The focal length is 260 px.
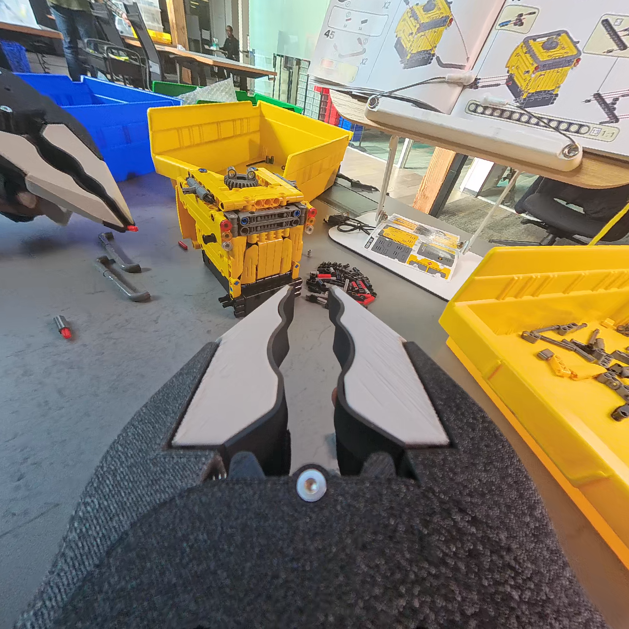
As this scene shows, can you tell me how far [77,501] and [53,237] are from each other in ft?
0.97

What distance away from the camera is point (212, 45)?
4707mm

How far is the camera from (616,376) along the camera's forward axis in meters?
0.26

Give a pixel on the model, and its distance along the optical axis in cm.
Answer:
[252, 231], 20.8 cm

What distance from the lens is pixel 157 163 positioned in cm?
38.0

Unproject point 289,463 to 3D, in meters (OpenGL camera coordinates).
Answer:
(-0.016, -0.094, -0.167)

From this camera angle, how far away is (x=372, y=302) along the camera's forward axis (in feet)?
0.99

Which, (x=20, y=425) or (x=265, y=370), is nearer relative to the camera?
(x=265, y=370)

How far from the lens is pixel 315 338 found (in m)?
0.25

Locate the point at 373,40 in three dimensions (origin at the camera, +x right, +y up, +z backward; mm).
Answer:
(63, 294, -284)

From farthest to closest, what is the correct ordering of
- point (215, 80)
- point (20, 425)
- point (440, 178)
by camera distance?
point (215, 80) → point (440, 178) → point (20, 425)

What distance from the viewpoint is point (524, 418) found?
18.2 centimetres

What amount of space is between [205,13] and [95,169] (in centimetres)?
718.5

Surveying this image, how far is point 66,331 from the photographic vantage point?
0.21m

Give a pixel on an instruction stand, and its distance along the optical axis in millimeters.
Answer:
(476,136), 257 millimeters

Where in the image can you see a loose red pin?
(182, 245)

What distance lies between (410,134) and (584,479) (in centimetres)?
33.6

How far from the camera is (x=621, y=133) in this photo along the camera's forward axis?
0.22m

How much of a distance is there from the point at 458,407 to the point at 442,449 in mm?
15

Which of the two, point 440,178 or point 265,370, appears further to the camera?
point 440,178
